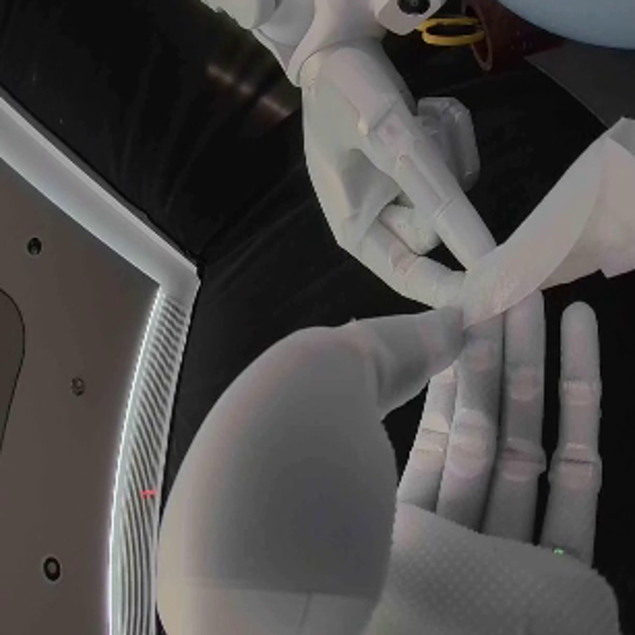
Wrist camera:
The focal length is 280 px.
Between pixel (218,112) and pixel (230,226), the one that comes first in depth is pixel (218,112).
